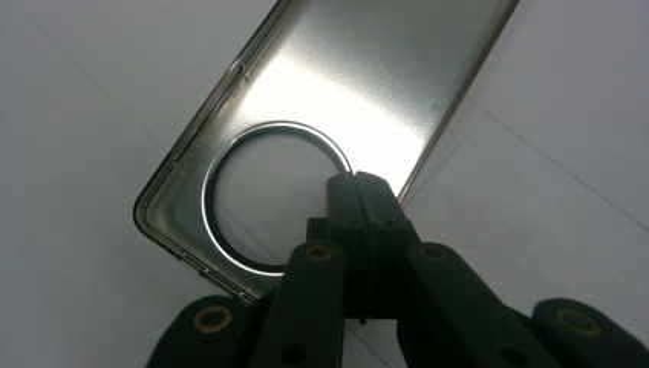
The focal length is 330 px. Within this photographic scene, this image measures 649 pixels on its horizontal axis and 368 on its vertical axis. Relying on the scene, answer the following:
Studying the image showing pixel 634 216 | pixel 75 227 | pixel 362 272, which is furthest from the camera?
pixel 75 227

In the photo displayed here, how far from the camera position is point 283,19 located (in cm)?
14.0

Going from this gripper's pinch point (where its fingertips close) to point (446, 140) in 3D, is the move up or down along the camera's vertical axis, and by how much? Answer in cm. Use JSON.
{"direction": "up", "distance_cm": 2.3}

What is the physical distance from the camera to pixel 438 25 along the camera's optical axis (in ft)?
0.44

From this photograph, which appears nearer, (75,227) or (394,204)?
(394,204)

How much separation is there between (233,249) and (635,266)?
0.14 m

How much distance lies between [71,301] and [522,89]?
19.2cm

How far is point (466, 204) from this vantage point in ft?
0.39

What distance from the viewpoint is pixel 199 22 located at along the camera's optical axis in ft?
0.47

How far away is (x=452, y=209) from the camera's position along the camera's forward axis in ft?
0.39

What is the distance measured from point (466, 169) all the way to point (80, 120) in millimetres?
160

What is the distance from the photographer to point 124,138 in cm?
13.8

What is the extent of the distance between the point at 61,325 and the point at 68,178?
0.06m

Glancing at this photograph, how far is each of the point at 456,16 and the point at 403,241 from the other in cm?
10.4

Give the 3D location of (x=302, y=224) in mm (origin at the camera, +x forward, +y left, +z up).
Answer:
(124, 8, -15)

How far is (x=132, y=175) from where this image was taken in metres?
0.14

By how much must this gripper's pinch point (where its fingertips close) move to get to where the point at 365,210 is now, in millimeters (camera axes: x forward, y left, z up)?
(-29, -1, 0)

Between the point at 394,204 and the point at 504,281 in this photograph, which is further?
the point at 504,281

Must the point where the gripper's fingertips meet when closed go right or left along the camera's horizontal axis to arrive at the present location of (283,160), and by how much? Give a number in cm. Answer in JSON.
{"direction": "left", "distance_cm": 2.4}

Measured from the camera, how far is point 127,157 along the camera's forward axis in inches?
5.39

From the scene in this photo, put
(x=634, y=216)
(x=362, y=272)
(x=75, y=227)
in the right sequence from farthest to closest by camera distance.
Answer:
(x=75, y=227) > (x=634, y=216) > (x=362, y=272)

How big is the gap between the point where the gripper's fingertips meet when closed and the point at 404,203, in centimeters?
2.3

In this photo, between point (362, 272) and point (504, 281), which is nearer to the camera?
point (362, 272)

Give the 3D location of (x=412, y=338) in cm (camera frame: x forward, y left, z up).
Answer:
(6.8, -1.8, -3.2)

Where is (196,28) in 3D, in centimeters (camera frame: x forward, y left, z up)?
(14.4, 5.5, 6.7)

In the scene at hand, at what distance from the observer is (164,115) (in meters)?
0.14

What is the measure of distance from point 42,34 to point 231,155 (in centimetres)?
11.1
